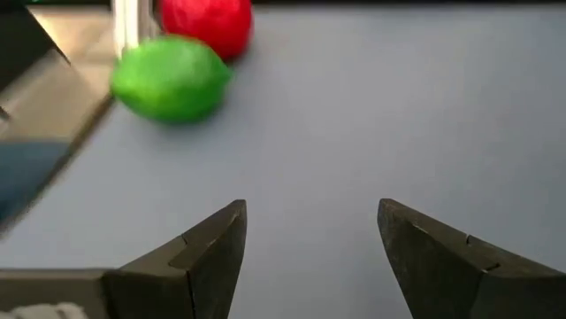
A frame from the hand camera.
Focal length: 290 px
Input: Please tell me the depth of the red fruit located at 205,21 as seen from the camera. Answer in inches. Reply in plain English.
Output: The estimated depth of the red fruit located at 205,21 from the camera is 7.7 inches.
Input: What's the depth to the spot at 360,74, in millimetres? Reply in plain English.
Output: The z-distance from the camera to the spot at 360,74 is 205 millimetres.
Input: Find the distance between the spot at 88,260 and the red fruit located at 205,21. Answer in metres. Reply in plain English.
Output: Measured point to point, the spot at 88,260 and the red fruit located at 205,21 are 0.160 metres apart.
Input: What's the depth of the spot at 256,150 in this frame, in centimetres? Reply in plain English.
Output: The spot at 256,150 is at a depth of 17.6 centimetres.
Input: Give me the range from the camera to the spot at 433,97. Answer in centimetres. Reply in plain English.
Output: The estimated depth of the spot at 433,97 from the camera is 18.4 centimetres.
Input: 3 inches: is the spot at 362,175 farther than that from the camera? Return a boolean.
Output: True
